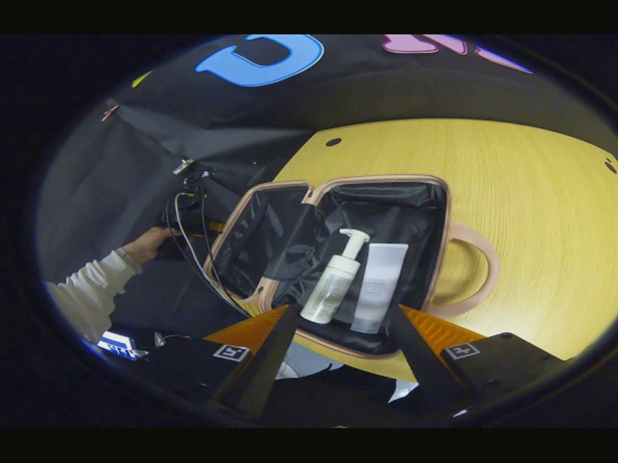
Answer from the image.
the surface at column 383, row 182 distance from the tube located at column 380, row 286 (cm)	18.7
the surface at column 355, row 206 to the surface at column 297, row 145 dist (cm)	43.2
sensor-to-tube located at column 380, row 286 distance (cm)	25.0
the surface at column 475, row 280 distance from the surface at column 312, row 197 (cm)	31.7
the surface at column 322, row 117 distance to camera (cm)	52.1
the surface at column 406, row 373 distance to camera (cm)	17.5
